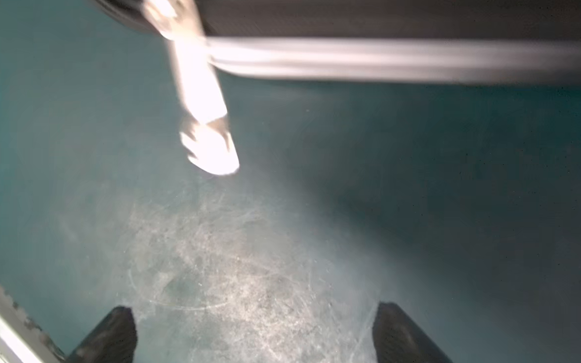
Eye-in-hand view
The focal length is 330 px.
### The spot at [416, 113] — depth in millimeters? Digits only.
204

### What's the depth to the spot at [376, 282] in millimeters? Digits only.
206

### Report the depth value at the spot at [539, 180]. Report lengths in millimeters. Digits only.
198

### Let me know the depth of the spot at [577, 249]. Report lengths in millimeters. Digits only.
197

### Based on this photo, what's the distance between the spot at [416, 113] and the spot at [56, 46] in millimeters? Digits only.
262

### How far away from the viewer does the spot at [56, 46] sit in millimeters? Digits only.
226

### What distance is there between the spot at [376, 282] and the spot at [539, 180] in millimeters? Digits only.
98

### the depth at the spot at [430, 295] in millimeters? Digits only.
203

